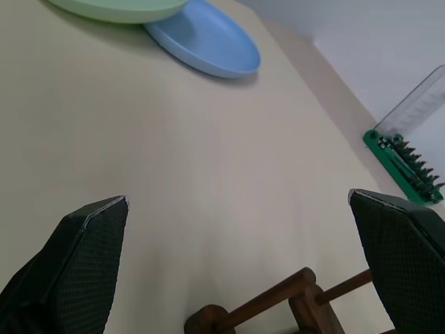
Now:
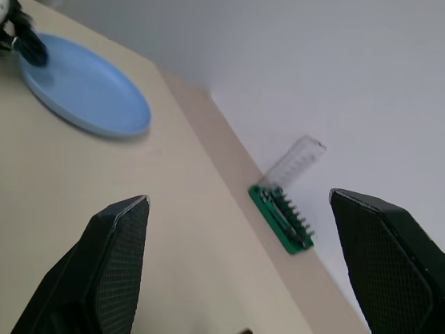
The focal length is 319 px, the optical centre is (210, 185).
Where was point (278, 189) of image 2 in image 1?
[397, 136]
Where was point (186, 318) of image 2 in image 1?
[313, 252]
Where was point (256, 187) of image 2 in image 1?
[372, 133]
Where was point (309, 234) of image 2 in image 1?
[437, 186]
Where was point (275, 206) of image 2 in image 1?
[396, 153]
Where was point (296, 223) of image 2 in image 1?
[421, 174]
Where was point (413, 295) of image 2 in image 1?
on the gripper
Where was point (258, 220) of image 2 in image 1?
[377, 168]
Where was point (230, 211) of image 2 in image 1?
[345, 156]
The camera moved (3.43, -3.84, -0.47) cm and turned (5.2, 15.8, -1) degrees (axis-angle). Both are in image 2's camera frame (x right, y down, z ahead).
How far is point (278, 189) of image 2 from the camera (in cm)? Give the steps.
Match in image 1: (397, 136)
Lens distortion: small
With the camera's turn undone = (397, 136) rotated by (-5.2, -15.8, 1) degrees = (292, 171)
Disparity in y = 171 - 189 = -18 px
Pixels from centre = 171 - 185 = -14 px
Depth = (focal length * move down - pixels from centre * move ahead) / disparity = (319 * (-3.84) - (-14) * (-0.47)) / (-18) = (-1224.96 - 6.58) / (-18) = -1231.54 / (-18) = 68.4 cm
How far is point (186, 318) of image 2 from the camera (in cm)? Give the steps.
Match in image 1: (313, 252)
Lens distortion: small
With the camera's turn undone = (313, 252) rotated by (-5.2, -15.8, 1) degrees = (221, 280)
Disparity in y = 280 - 318 = -38 px
Pixels from centre = 280 - 185 = 95 px
Depth = (focal length * move down - pixels from centre * move ahead) / disparity = (319 * (-3.84) - 95 * (-0.47)) / (-38) = (-1224.96 - (-44.65)) / (-38) = -1180.31 / (-38) = 31.1 cm
